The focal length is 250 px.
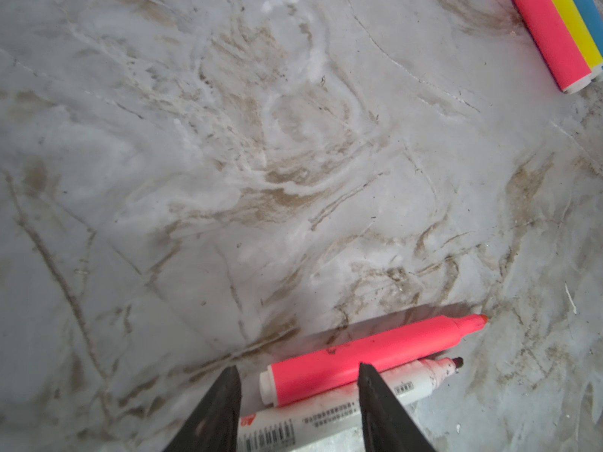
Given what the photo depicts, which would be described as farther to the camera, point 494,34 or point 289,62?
point 494,34

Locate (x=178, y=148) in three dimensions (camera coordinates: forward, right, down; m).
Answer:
(0.126, -0.060, -0.035)

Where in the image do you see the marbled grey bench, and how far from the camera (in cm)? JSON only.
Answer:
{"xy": [218, 156], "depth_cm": 13.0}

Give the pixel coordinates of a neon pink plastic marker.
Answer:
(367, 356)

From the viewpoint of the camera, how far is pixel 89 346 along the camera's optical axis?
0.103m

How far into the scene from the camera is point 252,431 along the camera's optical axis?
9.9 centimetres

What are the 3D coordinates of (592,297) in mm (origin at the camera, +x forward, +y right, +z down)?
(166, 192, 44)

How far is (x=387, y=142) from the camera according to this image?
0.153 meters

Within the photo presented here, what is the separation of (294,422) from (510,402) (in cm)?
12.7

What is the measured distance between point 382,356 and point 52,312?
14.2 cm

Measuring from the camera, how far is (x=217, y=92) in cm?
13.6

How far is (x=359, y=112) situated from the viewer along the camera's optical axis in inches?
6.03

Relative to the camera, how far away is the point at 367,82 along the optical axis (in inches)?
6.23

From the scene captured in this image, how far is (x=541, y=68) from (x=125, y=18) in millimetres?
275

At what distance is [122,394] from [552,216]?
262 mm

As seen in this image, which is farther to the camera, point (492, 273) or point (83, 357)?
point (492, 273)

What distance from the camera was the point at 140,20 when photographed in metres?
0.134

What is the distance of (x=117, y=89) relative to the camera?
0.125m

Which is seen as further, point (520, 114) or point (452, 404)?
point (520, 114)
